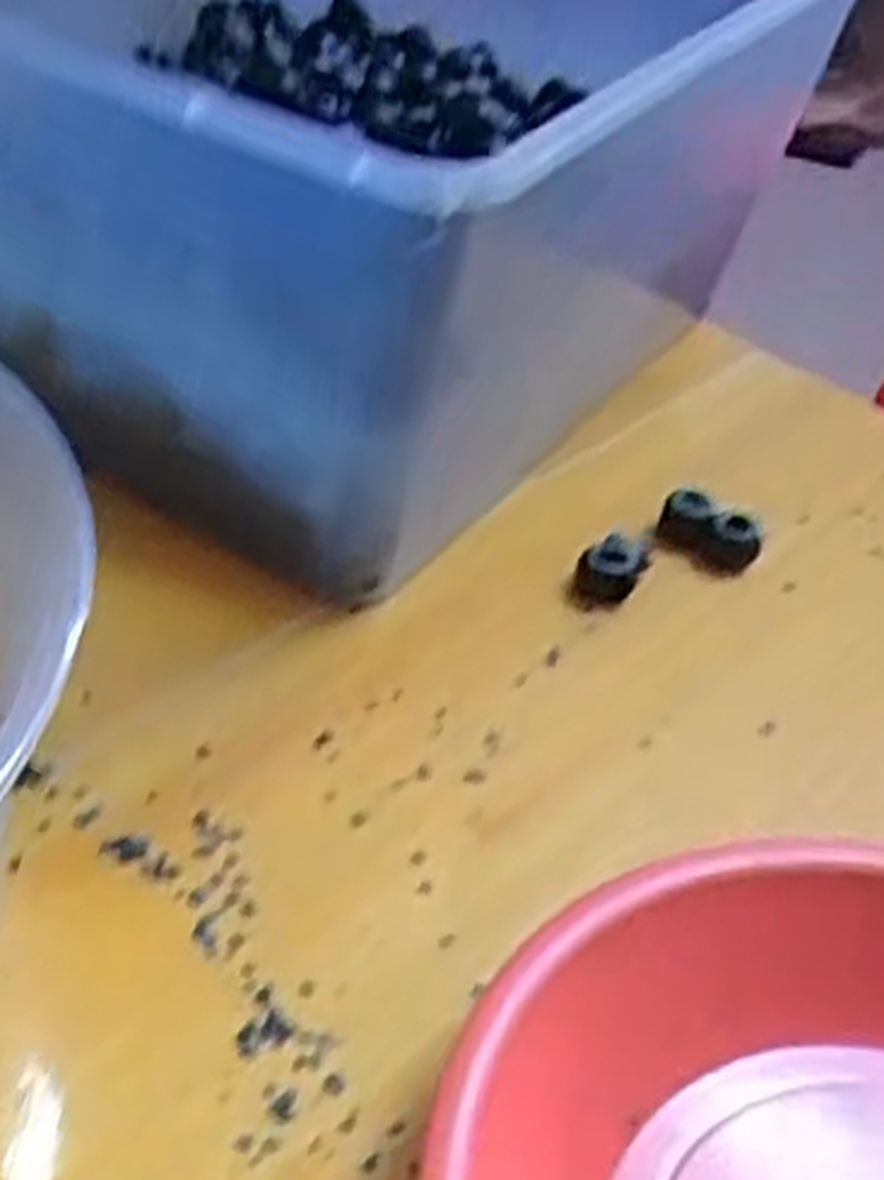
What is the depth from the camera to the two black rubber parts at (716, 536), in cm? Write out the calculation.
Opposite edges: (660, 508), (758, 556)
Physical size across the view ≈ 3.4 cm
Size in the image = √((758 − 660)² + (556 − 508)²) = 109 px
Focal length ≈ 1430 px
Depth = focal length × physical size / size in the image = 1430 × 3.4 / 109 = 44.6 cm
